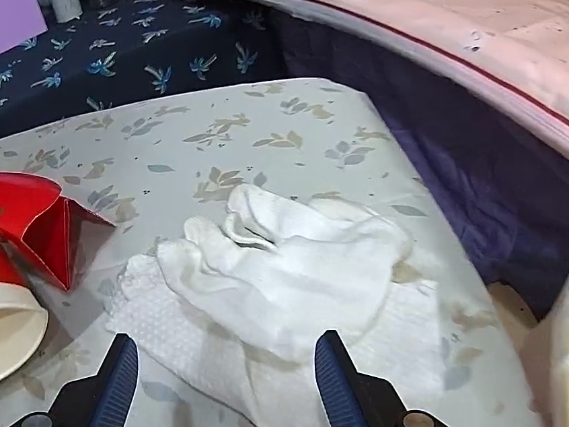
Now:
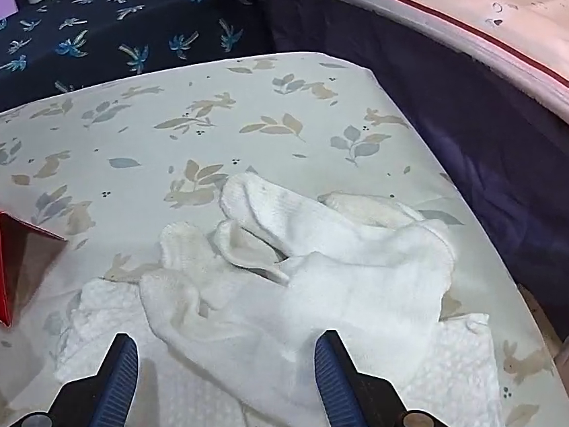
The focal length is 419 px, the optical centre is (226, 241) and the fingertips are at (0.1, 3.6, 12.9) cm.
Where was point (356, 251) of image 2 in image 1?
[327, 234]
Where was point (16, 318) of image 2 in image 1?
[74, 284]
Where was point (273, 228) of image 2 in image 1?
[265, 223]
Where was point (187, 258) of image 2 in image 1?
[203, 240]
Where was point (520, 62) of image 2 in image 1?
[493, 84]
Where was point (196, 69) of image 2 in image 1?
[217, 92]
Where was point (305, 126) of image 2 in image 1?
[305, 141]
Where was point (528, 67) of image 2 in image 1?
[500, 87]
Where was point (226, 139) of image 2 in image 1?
[242, 151]
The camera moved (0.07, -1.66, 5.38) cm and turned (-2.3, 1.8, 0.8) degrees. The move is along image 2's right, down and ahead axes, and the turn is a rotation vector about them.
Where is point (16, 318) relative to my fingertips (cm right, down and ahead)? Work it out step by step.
In image 1: (74, 284)
Lens distortion: too large to triangulate
Depth ≈ 16.1 cm
Right of the camera ≈ -9.0 cm
Down from the camera ≈ 3.3 cm
From the fingertips = (right, down, depth) - fingertips = (-9.0, 3.3, 16.1) - (0.1, 3.6, 12.9) = (-9.1, -0.3, 3.2) cm
If I closed now, would that point be between the fingertips? no
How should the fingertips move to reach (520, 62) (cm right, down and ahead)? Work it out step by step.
In image 1: (493, 84)
Lens distortion: too large to triangulate
Depth ≈ 21.5 cm
Right of the camera ≈ 20.2 cm
Down from the camera ≈ -12.2 cm
From the fingertips = (right, down, depth) - fingertips = (20.2, -12.2, 21.5) - (0.1, 3.6, 12.9) = (20.1, -15.8, 8.6) cm
If I closed now, would that point be between the fingertips? no
